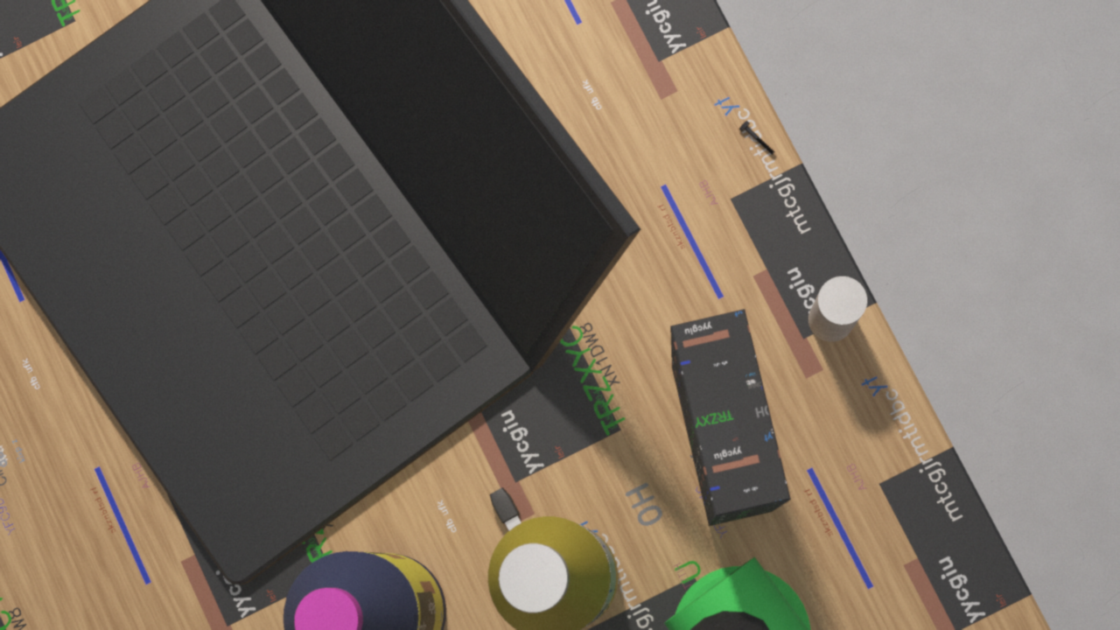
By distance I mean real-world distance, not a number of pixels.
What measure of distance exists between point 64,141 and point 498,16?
0.268m

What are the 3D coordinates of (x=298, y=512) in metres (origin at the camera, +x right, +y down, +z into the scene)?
(-0.149, 0.113, 1.024)

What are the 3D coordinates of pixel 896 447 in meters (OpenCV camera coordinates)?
(0.191, 0.075, 1.019)

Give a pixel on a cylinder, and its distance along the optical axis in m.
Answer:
[837, 309], 0.958 m

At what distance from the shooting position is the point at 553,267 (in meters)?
0.933

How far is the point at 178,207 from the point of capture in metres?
1.053

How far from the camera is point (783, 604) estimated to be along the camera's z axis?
0.907 metres

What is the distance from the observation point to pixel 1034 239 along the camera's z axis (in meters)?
1.948

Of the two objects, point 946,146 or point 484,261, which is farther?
point 946,146

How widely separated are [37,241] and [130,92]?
104mm

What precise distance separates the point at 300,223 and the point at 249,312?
0.060m

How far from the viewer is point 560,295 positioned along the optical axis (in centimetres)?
94.3

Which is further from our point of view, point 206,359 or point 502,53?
point 206,359

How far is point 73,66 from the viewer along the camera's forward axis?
1.070 m

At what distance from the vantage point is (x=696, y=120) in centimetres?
105.3

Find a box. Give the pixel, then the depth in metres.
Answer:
(727, 417), 0.847 metres

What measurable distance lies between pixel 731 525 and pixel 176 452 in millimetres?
321

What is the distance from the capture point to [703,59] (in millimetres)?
1058
